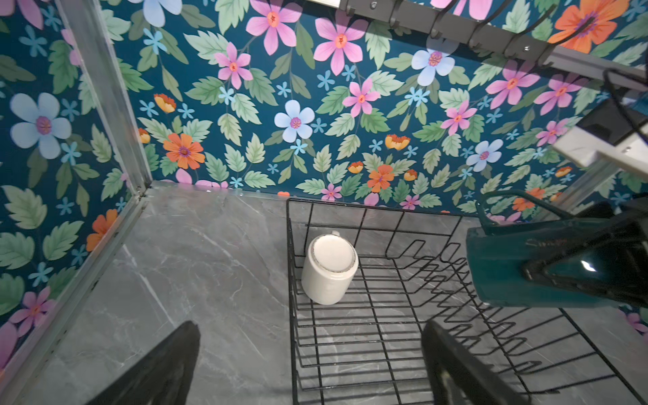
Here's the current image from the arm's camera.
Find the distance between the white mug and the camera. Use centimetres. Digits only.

35.5

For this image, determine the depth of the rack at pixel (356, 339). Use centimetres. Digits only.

37.5

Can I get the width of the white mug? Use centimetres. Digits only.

7.6

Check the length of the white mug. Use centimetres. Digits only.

10.9

